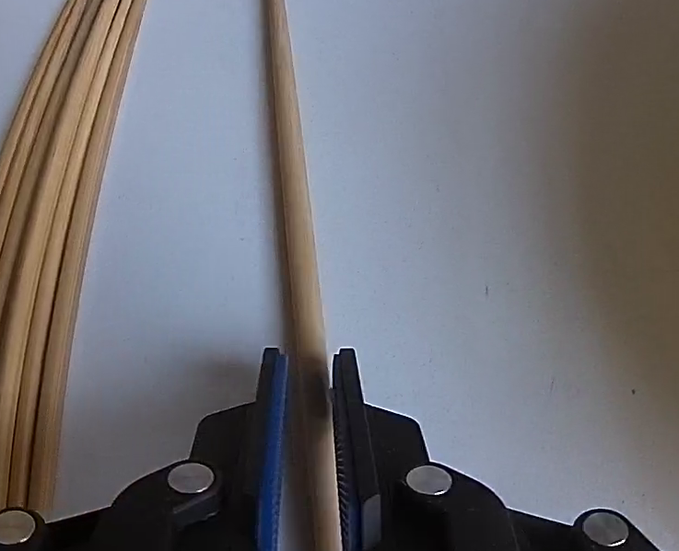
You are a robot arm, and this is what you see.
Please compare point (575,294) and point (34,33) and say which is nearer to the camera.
point (575,294)

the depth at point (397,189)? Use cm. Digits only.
15.5

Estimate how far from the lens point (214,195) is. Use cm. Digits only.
15.8

